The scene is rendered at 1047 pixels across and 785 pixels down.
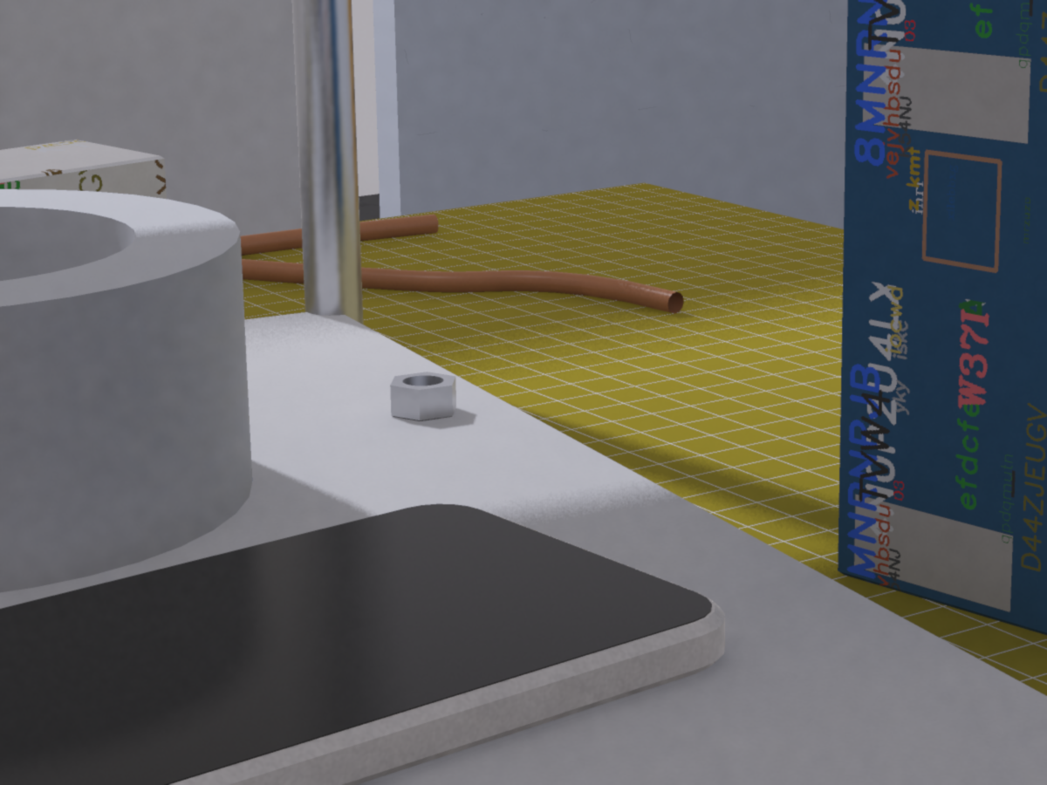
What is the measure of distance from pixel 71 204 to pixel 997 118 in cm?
18.4

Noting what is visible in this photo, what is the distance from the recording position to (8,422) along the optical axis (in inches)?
15.25

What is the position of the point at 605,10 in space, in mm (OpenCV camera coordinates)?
(61, -282, 1762)

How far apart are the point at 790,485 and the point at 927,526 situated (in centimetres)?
7.3

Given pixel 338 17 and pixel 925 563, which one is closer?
pixel 925 563

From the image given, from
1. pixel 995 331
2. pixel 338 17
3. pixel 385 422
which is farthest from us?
pixel 338 17

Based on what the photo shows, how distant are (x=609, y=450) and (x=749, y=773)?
0.202 metres

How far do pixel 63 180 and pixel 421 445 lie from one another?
8.33 inches

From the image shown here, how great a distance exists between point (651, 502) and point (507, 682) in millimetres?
109

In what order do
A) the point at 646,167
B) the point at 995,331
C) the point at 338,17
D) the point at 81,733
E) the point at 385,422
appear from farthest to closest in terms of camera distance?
the point at 646,167, the point at 338,17, the point at 385,422, the point at 995,331, the point at 81,733

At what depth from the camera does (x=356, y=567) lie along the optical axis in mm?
378

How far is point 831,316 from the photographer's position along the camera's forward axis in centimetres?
63.5

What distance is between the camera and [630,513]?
429mm

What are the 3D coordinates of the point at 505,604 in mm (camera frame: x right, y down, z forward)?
(-3, 32, 360)

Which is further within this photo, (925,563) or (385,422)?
(385,422)

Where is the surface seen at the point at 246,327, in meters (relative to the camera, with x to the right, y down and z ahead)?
(-0.067, -0.016, 0.573)

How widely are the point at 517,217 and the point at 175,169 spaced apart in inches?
11.75

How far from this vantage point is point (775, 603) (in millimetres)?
382

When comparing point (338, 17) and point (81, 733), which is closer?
point (81, 733)

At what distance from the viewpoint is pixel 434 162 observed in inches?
67.28

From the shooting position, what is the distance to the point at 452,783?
0.318 metres

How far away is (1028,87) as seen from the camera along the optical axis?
0.386 m

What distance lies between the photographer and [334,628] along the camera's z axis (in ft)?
1.153
